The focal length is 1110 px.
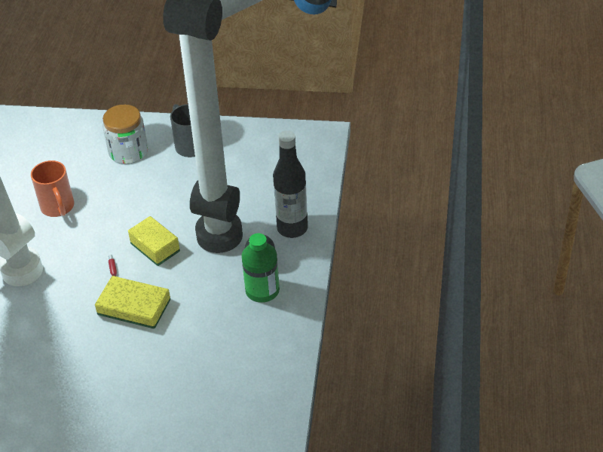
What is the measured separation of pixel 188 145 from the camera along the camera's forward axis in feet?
7.45

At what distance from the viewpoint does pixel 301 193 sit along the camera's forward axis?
205.4 cm

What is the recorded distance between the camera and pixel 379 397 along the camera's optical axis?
290.6cm

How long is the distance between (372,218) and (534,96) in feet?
2.60

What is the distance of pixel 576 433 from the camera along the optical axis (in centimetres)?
280.7

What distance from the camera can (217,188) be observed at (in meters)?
2.01

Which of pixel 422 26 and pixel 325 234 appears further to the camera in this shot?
pixel 422 26

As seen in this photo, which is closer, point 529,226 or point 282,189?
point 282,189

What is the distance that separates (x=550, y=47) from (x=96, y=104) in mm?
1591

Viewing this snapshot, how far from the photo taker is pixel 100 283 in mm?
2060

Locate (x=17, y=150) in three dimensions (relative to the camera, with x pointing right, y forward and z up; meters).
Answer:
(-0.593, 2.329, 0.158)

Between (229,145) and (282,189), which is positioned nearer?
(282,189)

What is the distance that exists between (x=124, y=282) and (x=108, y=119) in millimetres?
390

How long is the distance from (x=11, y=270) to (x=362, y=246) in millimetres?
1430

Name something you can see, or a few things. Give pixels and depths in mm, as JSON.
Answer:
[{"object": "jar", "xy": [124, 134], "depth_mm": 2229}]

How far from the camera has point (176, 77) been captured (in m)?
3.87

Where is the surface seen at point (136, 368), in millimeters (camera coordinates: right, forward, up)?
(-285, 1920, -246)

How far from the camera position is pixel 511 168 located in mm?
3493
